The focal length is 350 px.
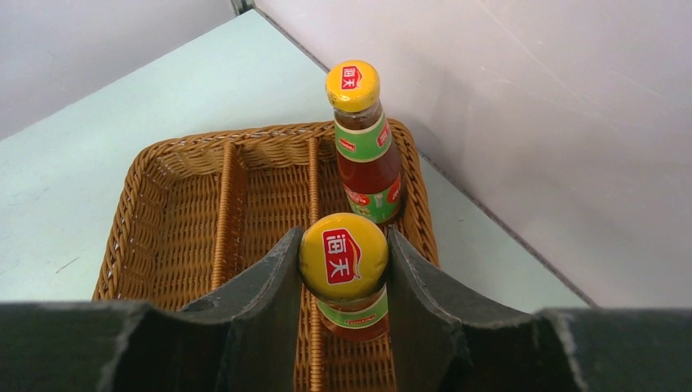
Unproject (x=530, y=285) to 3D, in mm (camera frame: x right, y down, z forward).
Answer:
(175, 86, 337)

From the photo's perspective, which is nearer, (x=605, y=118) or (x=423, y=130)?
(x=605, y=118)

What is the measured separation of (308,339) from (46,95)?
55.3 cm

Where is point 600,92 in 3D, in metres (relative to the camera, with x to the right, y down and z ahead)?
(0.151, -0.062, 0.210)

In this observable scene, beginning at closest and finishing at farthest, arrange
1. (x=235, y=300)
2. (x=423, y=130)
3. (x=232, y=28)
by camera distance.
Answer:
(x=235, y=300)
(x=423, y=130)
(x=232, y=28)

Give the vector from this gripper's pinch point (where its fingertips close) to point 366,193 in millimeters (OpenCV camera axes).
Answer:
(16, -19, 145)

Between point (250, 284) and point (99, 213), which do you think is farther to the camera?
point (99, 213)

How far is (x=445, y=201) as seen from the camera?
0.39m

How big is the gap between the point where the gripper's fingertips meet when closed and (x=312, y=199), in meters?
0.18

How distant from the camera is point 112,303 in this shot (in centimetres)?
3.5

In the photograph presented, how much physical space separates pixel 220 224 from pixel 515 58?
0.28 metres

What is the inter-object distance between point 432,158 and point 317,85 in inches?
7.46

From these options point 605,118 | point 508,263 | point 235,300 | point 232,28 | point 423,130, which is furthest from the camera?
point 232,28

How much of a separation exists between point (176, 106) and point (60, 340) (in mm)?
519

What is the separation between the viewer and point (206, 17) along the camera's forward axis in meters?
0.60

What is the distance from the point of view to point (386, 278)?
12.5 centimetres

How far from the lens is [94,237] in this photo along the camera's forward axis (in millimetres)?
397

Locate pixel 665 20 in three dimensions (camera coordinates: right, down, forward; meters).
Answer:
(0.150, -0.084, 0.166)

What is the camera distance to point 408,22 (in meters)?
0.31

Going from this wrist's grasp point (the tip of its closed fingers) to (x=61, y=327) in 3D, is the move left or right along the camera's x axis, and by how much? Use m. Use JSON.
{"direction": "left", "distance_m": 0.026}

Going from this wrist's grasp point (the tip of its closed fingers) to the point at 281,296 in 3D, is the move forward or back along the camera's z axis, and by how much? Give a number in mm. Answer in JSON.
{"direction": "back", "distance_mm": 65}

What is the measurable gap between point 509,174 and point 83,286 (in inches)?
17.63

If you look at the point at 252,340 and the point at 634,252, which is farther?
the point at 634,252

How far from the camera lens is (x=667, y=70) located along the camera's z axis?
176 mm

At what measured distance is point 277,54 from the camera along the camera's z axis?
52.1 centimetres

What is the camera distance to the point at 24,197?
1.418 feet

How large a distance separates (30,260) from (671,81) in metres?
0.58
